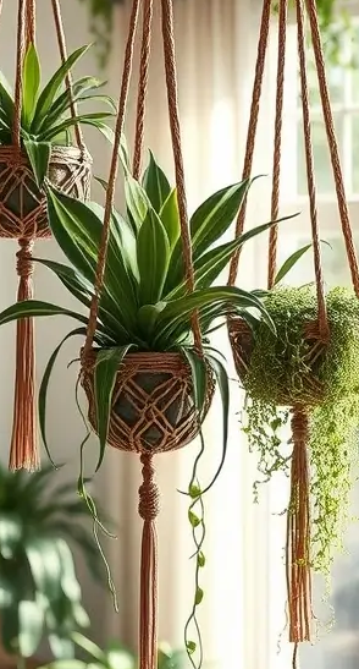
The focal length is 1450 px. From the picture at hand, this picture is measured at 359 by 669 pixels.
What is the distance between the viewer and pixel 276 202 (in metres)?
1.64

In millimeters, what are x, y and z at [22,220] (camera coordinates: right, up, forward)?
(-182, 132, 1682)

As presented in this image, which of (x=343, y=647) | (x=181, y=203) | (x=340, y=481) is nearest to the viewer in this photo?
(x=181, y=203)

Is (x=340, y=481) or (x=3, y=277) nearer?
(x=340, y=481)

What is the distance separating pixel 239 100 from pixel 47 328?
113 cm

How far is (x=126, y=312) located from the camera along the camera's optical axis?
4.63 feet

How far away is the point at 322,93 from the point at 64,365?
413 centimetres

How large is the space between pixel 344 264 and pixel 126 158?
330cm

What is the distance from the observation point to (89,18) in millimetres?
5398

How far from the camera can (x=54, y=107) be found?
1.74m

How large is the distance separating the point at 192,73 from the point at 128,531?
162 centimetres

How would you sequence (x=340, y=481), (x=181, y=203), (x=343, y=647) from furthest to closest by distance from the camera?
(x=343, y=647), (x=340, y=481), (x=181, y=203)

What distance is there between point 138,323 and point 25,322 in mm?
303

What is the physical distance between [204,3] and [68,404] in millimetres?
1559

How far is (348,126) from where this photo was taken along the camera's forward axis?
15.5 ft

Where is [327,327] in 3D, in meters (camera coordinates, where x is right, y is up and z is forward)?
(0.15, 0.01, 1.50)

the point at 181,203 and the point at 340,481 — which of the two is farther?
the point at 340,481

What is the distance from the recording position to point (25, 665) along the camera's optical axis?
480 centimetres

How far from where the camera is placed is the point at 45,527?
4.83 meters

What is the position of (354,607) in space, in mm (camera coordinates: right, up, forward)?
(578, -899, 4794)

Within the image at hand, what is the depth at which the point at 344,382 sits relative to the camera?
151 centimetres

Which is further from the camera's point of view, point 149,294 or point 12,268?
point 12,268

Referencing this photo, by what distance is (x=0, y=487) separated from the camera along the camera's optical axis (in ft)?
15.9
